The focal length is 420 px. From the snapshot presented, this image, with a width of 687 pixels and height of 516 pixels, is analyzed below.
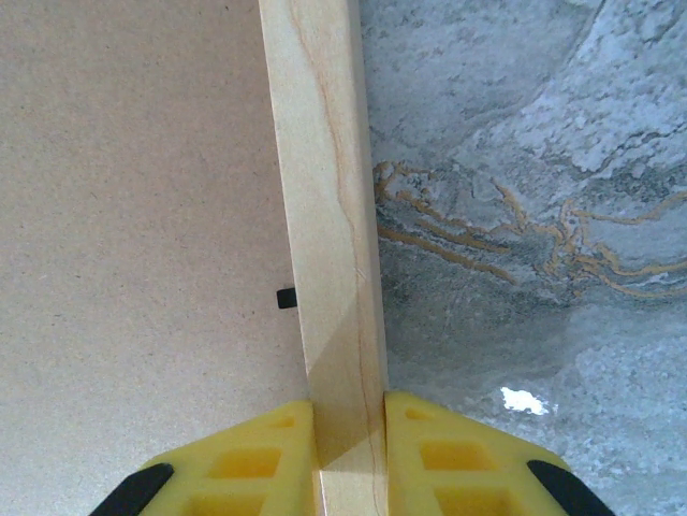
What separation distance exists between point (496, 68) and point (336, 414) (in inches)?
2.97

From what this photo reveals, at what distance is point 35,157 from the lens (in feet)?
0.33

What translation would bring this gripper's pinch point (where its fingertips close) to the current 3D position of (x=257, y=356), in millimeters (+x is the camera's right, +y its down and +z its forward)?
(-23, -11, 11)

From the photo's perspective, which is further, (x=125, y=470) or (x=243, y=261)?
(x=125, y=470)

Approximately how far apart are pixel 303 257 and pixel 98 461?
0.10m

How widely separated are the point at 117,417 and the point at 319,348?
0.240ft

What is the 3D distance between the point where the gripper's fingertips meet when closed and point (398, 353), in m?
0.02

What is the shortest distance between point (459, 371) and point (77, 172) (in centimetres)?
10.3

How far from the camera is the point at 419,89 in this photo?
0.269 feet

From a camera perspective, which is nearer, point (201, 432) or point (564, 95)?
point (564, 95)

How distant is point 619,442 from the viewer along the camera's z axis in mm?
93

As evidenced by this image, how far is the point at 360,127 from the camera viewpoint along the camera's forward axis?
7.6 cm

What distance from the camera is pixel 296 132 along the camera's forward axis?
3.07 inches

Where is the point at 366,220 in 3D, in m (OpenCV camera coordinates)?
(0.004, -0.007, 0.079)

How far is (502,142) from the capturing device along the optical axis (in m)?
0.08

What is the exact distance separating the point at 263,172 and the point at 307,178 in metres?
0.02

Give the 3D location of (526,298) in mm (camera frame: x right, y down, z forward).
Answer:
(39, 8, 89)

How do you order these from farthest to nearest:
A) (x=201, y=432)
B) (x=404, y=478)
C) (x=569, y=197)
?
(x=201, y=432) → (x=569, y=197) → (x=404, y=478)

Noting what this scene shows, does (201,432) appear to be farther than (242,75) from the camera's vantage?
Yes

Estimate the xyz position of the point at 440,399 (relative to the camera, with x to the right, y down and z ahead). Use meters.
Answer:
(0.023, 0.033, 0.099)

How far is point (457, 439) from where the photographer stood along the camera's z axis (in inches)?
2.81

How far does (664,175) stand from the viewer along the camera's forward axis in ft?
0.26

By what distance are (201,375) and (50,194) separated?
59 millimetres

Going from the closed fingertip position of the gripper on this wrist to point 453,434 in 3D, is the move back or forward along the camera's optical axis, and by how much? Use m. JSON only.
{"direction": "back", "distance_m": 0.021}

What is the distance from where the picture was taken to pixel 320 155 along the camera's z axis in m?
0.08

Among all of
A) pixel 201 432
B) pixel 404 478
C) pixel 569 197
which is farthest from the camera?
pixel 201 432

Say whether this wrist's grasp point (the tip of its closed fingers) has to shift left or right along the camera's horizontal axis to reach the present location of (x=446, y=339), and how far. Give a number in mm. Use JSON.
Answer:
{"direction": "right", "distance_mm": 22}
